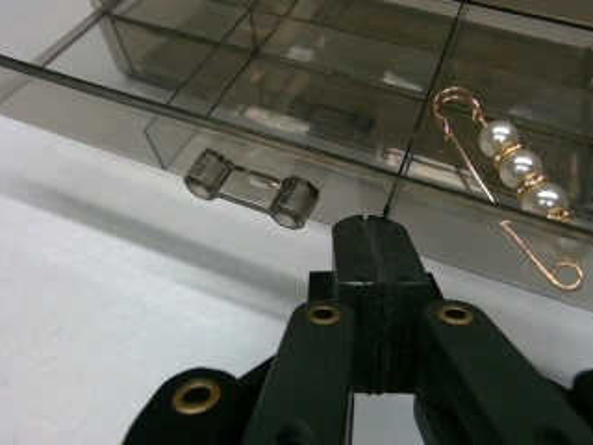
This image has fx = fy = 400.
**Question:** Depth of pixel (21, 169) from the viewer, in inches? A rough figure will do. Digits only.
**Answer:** 7

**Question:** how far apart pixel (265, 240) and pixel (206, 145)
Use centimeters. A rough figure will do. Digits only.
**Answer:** 6

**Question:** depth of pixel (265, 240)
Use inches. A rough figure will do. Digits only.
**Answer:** 6

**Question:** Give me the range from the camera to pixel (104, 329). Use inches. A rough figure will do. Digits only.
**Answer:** 5

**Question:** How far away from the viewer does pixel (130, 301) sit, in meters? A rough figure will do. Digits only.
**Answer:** 0.14

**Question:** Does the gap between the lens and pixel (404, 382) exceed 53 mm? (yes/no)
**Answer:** yes

